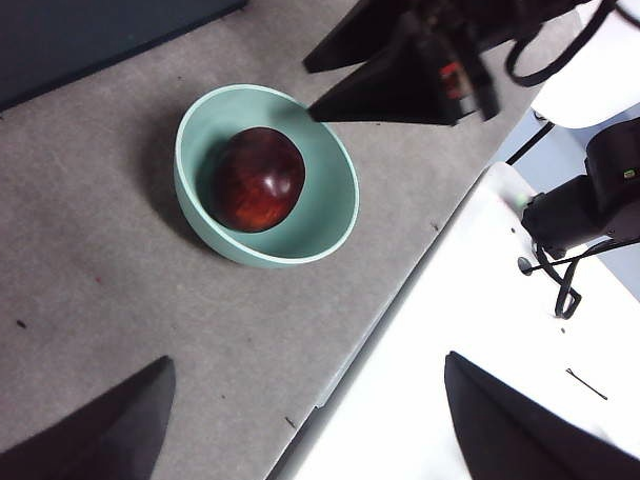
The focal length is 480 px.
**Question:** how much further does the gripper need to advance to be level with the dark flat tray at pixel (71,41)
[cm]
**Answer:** 23.1 cm

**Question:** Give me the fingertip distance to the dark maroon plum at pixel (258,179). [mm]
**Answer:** 177 mm

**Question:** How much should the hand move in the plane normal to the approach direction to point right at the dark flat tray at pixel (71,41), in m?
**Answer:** 0.155 m left, then 0.090 m up

